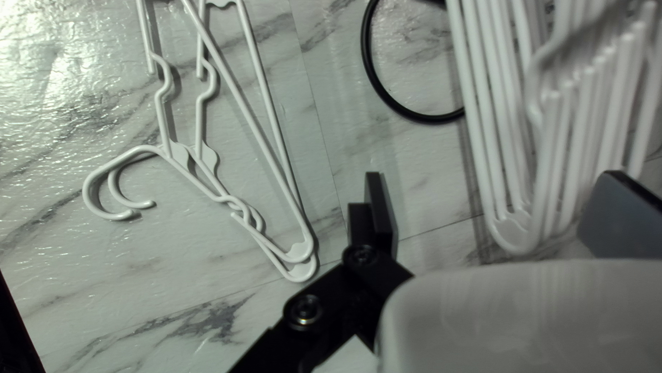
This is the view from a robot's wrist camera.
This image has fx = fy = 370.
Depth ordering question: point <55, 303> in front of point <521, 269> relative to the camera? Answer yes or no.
no

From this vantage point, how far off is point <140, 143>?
13.0 in

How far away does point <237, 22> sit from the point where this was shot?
13.4 in

